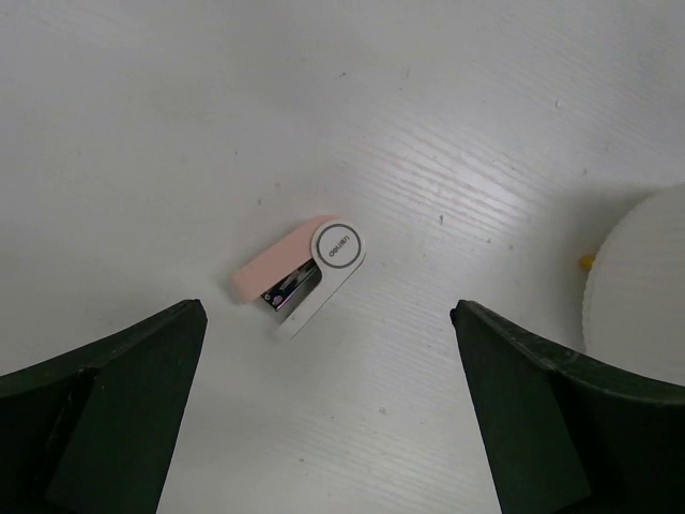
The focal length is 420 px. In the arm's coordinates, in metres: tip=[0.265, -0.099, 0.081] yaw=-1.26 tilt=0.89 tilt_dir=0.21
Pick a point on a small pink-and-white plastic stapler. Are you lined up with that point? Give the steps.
Small pink-and-white plastic stapler: at (326, 245)
Going straight down, the gripper lands at: (320, 297)
Gap right in the picture ≈ 0.004 m
Gap up in the picture ≈ 0.024 m
Picture right, in the arm's axes = (cos(yaw), sin(yaw)) = (cos(-1.26), sin(-1.26)) = (0.306, -0.952)
Picture up, in the arm's axes = (-sin(yaw), cos(yaw)) = (0.952, 0.306)
Move = gap right · picture right + gap up · picture up = 0.004 · (0.306, -0.952) + 0.024 · (0.952, 0.306) = (0.024, 0.004) m
Goal = tip + move = (0.265, -0.099) + (0.024, 0.004) = (0.289, -0.095) m
Distance to move = √(0.024² + 0.004²) = 0.024 m
Lined up (within 0.02 m)? 0.024 ≥ 0.02, so no
